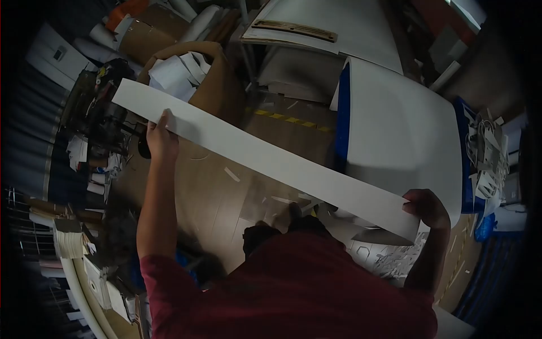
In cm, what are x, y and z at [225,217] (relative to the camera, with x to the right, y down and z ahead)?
(-36.6, 45.2, 142.3)

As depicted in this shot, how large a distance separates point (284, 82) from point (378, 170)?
109.8 centimetres

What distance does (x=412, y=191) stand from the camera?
27.1 cm

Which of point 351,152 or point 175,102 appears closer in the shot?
point 175,102

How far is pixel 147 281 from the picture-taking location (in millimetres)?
209

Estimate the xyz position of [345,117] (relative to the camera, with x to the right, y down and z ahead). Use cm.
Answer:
(25.9, -15.8, 52.3)

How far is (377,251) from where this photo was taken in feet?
3.94

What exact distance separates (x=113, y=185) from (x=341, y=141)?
243.3cm

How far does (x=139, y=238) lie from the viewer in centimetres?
26.9

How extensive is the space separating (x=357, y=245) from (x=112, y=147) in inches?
122.69

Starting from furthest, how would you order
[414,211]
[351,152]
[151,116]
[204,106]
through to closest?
[204,106]
[351,152]
[151,116]
[414,211]

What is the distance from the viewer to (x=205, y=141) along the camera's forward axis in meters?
0.39

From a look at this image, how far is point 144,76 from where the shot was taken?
39.20 inches

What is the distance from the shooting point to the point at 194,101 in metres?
0.82

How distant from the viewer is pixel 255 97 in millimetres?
1540

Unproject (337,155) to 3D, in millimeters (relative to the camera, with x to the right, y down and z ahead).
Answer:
(217, -32, 514)

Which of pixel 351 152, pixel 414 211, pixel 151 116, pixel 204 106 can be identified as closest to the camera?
pixel 414 211

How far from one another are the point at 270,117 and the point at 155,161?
4.385 ft

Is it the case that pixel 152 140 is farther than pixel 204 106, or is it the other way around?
pixel 204 106

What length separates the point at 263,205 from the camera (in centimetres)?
141.9

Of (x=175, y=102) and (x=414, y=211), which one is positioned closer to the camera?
(x=414, y=211)

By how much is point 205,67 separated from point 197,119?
35.81 inches

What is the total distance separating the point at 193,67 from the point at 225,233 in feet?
4.53
